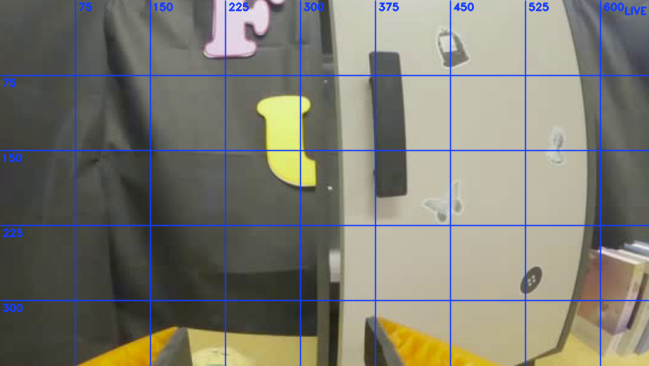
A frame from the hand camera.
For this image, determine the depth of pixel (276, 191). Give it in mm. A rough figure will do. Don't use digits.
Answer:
one thousand one hundred twenty-eight millimetres
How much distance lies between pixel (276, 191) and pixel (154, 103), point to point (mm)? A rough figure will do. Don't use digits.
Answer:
four hundred eighty-nine millimetres
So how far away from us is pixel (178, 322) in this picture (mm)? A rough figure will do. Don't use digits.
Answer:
one thousand one hundred twenty-five millimetres
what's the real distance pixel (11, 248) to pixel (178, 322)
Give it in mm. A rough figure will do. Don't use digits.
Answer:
five hundred eighty-five millimetres
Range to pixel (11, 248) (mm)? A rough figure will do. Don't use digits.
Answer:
seven hundred twenty-nine millimetres
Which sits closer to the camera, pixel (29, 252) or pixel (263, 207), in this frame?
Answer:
pixel (29, 252)
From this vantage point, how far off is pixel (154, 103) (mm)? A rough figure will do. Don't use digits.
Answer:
one thousand one hundred four millimetres
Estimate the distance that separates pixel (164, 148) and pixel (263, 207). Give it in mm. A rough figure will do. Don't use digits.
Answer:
three hundred fifty-eight millimetres
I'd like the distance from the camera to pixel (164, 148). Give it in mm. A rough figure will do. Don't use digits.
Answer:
one thousand ninety-eight millimetres
